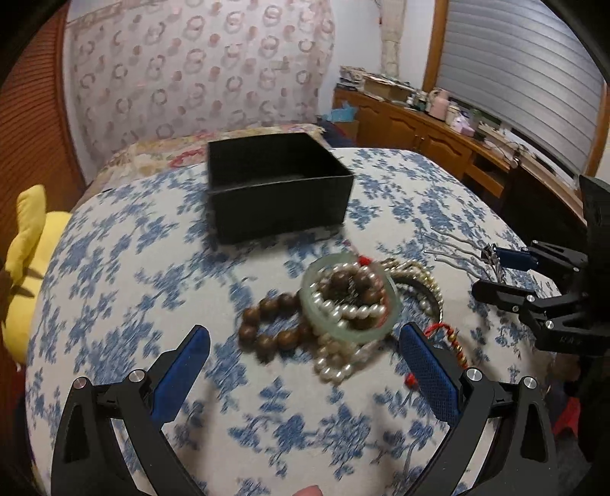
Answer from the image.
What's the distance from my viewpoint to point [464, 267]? It's roughly 216 mm from the lens.
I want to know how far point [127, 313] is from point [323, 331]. About 157 mm.
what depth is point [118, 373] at 115 mm.
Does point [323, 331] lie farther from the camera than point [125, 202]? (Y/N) N
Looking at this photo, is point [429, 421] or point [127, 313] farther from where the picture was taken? The more distant is point [127, 313].
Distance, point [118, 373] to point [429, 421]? It's about 221 mm.
